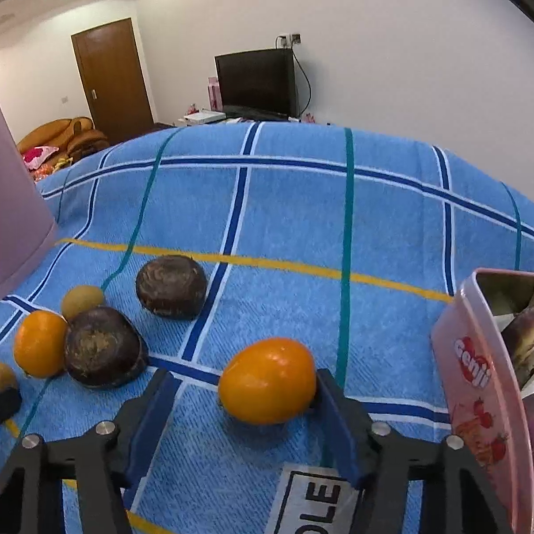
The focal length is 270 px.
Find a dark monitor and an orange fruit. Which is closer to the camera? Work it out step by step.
Dark monitor: at (255, 81), depth ≈ 128.8 cm
Orange fruit: at (267, 379), depth ≈ 9.8 cm
Compare the depths: 9.8 < 128.8
Closer: orange fruit
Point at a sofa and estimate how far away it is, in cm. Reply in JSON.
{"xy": [60, 136], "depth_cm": 235.6}
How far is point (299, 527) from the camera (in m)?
0.08
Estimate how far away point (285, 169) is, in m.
0.18
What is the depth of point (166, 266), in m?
0.15
